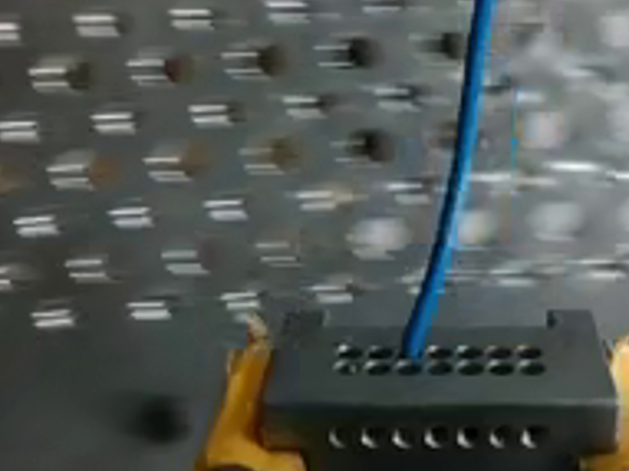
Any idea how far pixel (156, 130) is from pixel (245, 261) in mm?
33

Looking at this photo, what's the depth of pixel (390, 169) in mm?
212

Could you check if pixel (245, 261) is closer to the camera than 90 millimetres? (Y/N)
N

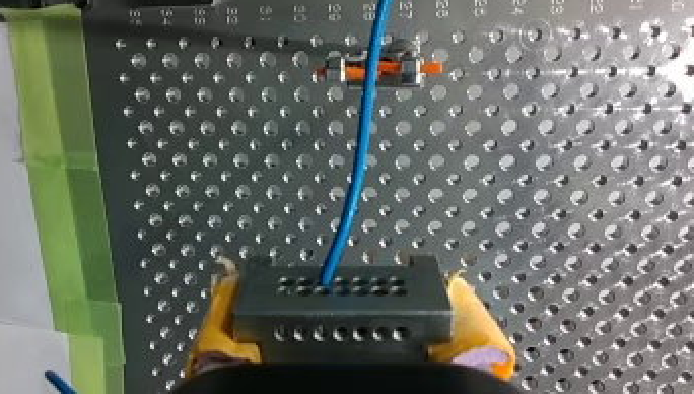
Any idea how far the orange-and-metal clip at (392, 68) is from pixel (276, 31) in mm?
178

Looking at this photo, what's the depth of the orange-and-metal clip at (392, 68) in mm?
195

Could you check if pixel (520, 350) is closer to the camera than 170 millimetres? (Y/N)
N

